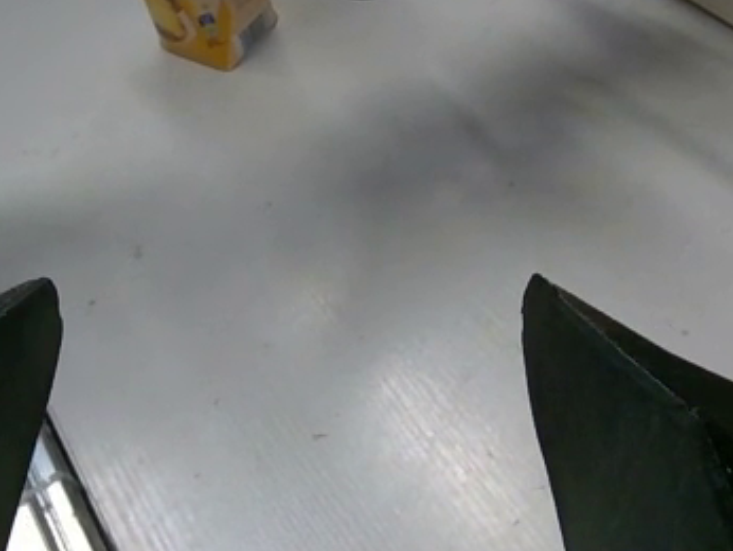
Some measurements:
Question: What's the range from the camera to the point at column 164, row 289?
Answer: 48 cm

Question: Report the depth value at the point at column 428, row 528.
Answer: 39 cm

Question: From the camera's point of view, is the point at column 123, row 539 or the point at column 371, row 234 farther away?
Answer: the point at column 371, row 234

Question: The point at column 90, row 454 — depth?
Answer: 43 cm

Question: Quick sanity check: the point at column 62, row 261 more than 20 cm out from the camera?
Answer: yes

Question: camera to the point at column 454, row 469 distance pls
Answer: 40 cm

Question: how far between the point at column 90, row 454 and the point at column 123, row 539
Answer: 5 cm

